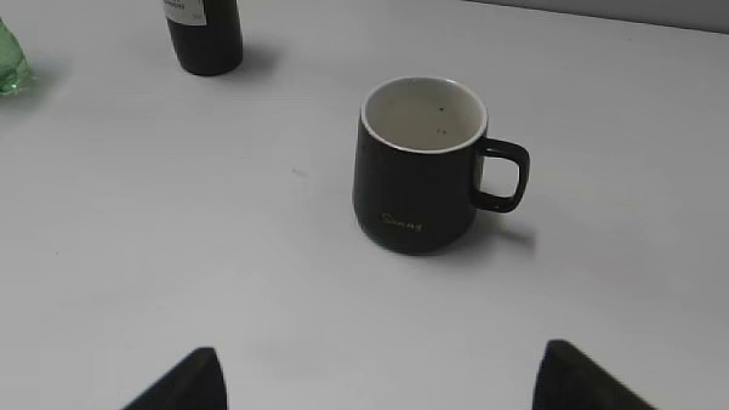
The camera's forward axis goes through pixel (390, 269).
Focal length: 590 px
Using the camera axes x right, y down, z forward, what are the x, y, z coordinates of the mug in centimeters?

(0.3, -4.1, 37.3)

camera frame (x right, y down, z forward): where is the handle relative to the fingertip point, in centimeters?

(6.3, -10.0, 24.6)

